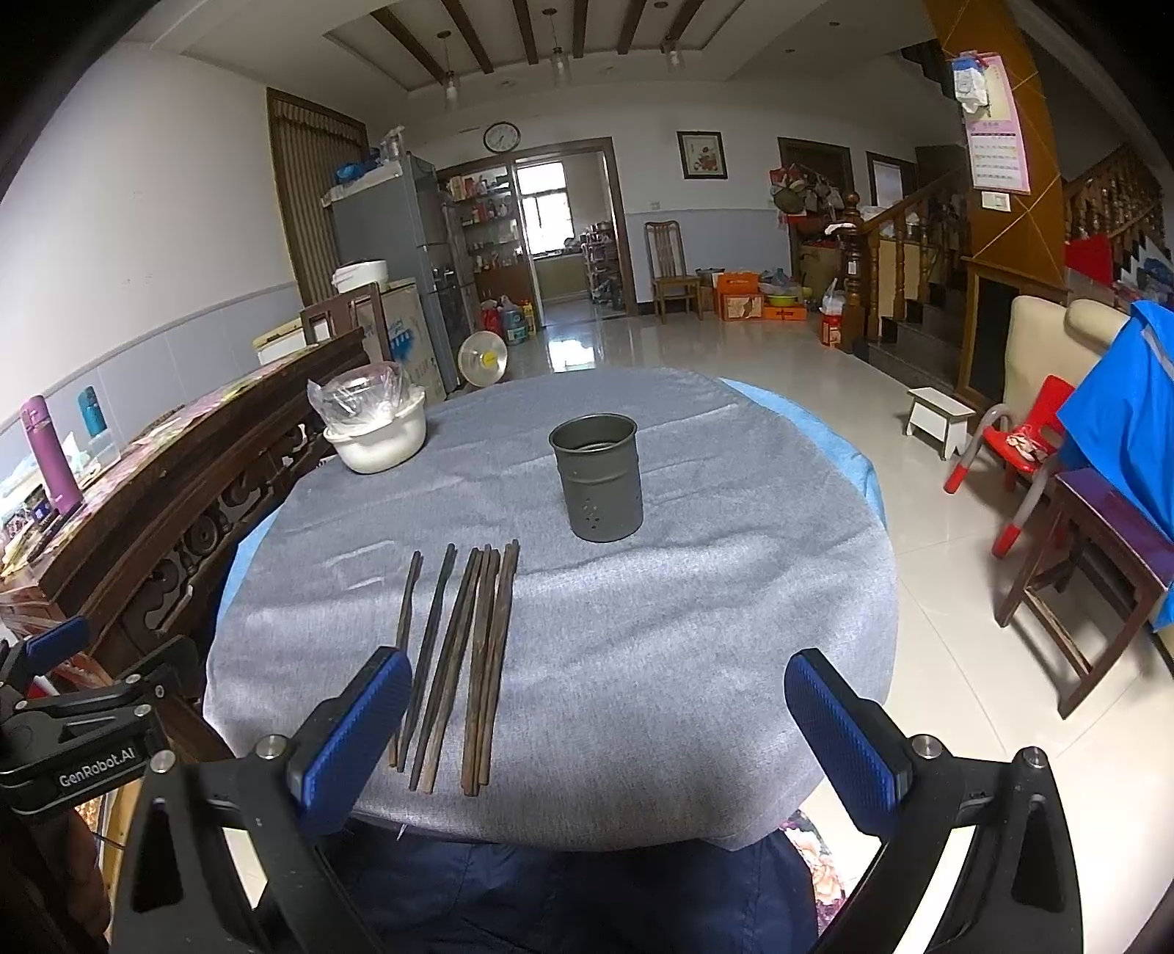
Q: Next: the white bowl at column 373, row 452 or the grey metal cup at column 596, row 459, which is closer to the camera?
A: grey metal cup
Q: Next: the dark wooden sideboard at column 238, row 465 or the grey cloth at column 646, row 723, which is closer to the camera?
A: grey cloth
Q: the grey metal cup at column 596, row 459, width
Give it in centimeters. Round it. Just the number.
A: 7
Q: how long the grey metal cup at column 596, row 459 in real life
Give it in centimeters. Round it. Just the number.
A: 12
Q: What's the camera's distance to the white stool at column 935, row 412 (centimeters)? Round it. Just the number.
A: 141
